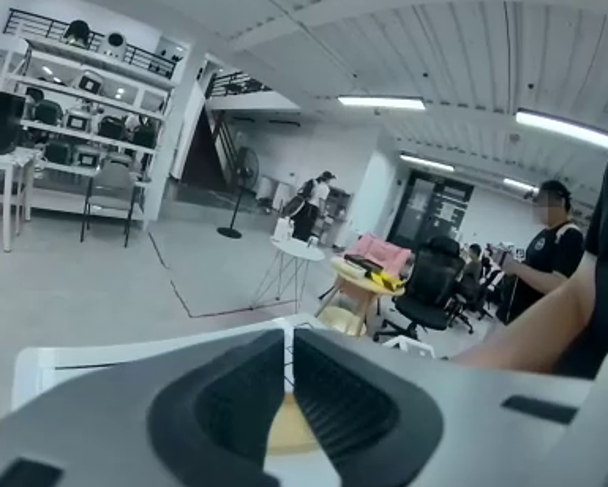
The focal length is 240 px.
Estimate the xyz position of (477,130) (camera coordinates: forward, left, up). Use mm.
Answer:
(2969, -2683, 1632)

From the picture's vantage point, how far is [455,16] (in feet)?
4.007

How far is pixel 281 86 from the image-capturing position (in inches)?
138.69

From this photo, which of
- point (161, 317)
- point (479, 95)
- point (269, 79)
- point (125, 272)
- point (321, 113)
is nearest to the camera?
point (161, 317)

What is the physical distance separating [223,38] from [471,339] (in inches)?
218.17

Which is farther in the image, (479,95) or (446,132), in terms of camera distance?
(446,132)

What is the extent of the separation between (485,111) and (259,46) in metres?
3.170

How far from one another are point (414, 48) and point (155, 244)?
11.633 ft

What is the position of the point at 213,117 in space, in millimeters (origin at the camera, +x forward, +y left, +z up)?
(5203, 2247, 3136)

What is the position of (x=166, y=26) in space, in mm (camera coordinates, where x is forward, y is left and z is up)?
(2007, 1734, 2749)

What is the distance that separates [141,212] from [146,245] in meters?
0.663

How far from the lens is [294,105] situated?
4216 millimetres

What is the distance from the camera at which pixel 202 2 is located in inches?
69.68

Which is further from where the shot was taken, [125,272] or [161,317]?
[125,272]

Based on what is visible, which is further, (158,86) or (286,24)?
(158,86)

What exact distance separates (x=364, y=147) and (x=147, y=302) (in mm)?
4303

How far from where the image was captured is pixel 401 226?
5.158 metres

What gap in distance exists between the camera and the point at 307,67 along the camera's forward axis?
9.679 feet

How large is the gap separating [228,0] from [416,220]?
5.119 meters

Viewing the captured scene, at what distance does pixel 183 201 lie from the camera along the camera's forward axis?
3.524 meters

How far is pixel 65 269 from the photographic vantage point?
141.7cm

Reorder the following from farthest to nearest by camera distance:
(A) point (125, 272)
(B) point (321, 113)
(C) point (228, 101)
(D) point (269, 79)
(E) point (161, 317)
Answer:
(C) point (228, 101) > (B) point (321, 113) > (D) point (269, 79) > (A) point (125, 272) > (E) point (161, 317)

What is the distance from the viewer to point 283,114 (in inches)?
193.26
